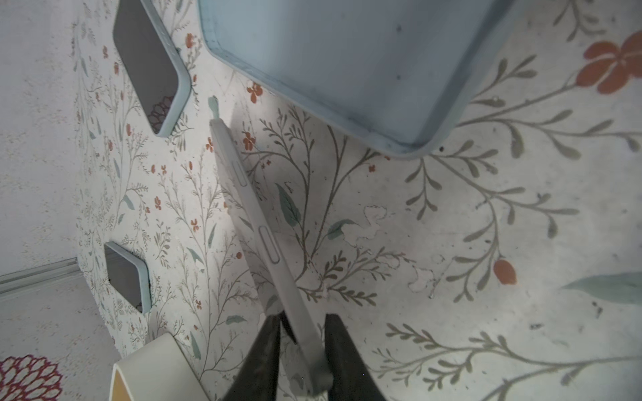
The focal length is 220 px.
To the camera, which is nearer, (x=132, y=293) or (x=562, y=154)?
(x=562, y=154)

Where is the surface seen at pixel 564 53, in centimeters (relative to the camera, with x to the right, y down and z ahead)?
(9.0, -4.7, 7.8)

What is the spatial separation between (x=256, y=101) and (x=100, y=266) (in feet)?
1.709

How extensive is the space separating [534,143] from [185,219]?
26.6 cm

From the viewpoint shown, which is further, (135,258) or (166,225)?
(135,258)

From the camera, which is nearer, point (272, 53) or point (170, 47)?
point (272, 53)

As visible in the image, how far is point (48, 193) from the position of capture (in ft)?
1.603

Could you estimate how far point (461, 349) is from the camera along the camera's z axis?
10.9cm

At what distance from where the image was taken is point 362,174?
0.409ft

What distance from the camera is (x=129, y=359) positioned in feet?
0.873

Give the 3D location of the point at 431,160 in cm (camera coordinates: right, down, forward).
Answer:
(5.9, -1.7, 10.5)

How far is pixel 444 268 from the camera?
0.109 meters

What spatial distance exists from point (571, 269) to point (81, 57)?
1.875ft

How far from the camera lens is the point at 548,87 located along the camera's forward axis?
0.267 feet

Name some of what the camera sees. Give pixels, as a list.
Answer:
- bare phone (267, 239)

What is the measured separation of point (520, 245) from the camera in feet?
0.301

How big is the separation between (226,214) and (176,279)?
0.137m

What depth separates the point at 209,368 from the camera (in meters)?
0.255
